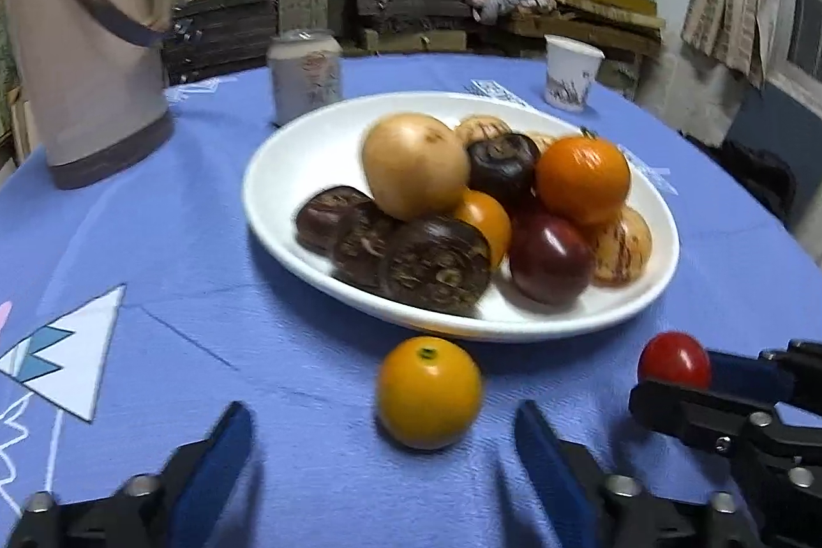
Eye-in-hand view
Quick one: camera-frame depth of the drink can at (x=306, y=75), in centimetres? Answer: 28.7 centimetres.
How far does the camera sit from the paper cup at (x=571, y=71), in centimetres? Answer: 36.0 centimetres.
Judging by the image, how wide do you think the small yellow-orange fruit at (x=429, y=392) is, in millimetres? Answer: 35 millimetres.
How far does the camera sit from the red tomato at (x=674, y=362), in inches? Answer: 4.1 inches.
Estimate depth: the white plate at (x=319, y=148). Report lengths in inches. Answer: 10.1 inches.
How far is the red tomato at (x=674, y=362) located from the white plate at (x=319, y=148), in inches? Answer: 9.6 inches.
